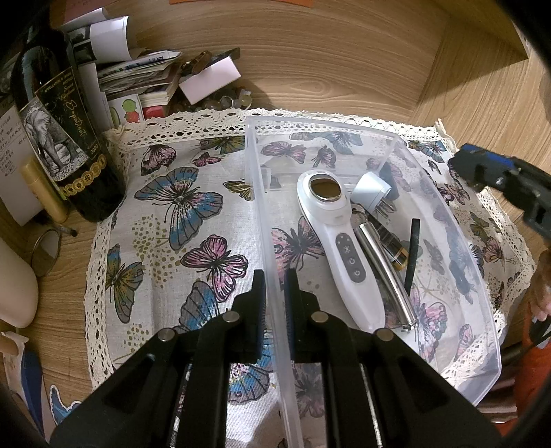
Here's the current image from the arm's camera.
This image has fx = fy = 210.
the spot at pixel (338, 52) depth value	26.6 centimetres
depth of the small white box @ (207, 79)	20.5 centimetres
the white plug adapter @ (374, 191) depth (from camera)	19.1 centimetres
nearest pick (the spot at pixel (124, 366), the black strip @ (413, 252))	The spot at pixel (124, 366)
the spot at pixel (185, 247) camera distance	16.8 centimetres
farther from camera (the spot at pixel (317, 316) vs the spot at pixel (356, 371))	The spot at pixel (317, 316)
